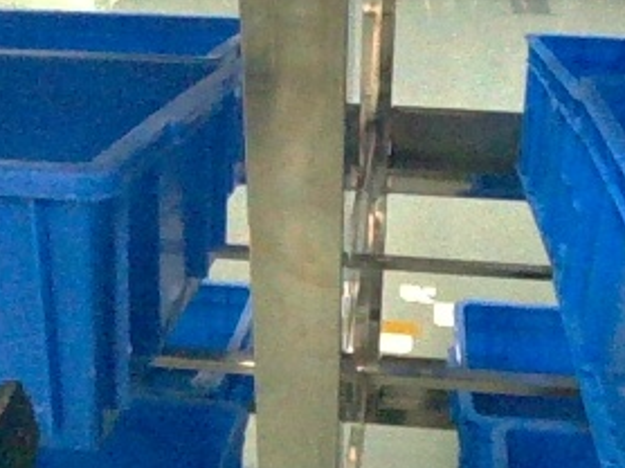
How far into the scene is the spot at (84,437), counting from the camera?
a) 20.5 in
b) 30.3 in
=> a
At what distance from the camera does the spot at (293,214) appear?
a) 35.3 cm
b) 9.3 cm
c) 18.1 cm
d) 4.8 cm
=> a
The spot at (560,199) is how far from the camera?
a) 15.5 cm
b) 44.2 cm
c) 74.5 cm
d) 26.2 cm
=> c
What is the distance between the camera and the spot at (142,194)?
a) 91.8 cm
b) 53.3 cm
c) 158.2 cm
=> b
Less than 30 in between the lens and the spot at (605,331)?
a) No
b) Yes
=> b
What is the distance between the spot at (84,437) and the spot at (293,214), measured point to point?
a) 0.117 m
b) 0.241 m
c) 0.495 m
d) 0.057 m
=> b
